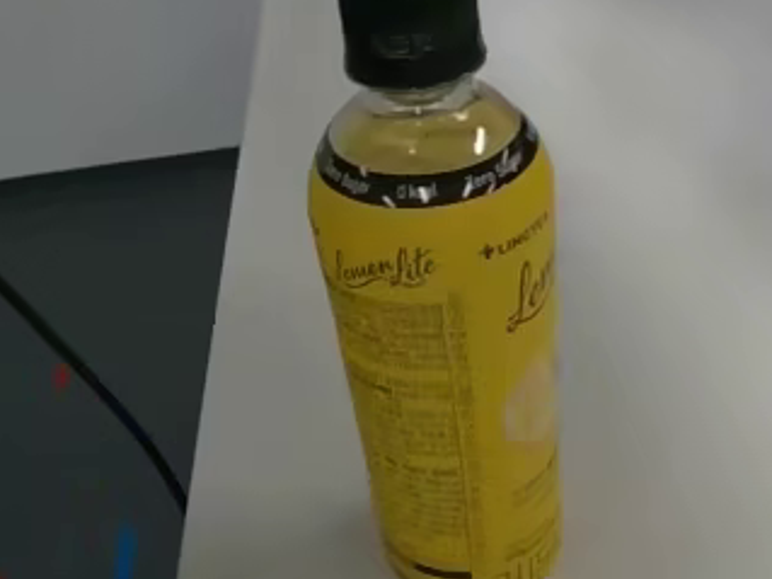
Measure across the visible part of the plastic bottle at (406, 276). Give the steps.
Physical size: about 5.7 cm
Opposite edges: (324, 279), (552, 273)
Apparent size = sqrt((552 - 324)^2 + (279 - 273)^2) = 228 px
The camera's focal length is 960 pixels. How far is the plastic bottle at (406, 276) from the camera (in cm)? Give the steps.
Depth = focal length * physical size / apparent size = 960 * 5.7 / 228 = 24.0 cm
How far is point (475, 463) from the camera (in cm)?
27.0
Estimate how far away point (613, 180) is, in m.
0.508
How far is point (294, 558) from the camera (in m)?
0.341
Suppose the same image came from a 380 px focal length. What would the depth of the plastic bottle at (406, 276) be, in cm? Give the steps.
Depth = focal length * physical size / apparent size = 380 * 5.7 / 228 = 9.5 cm
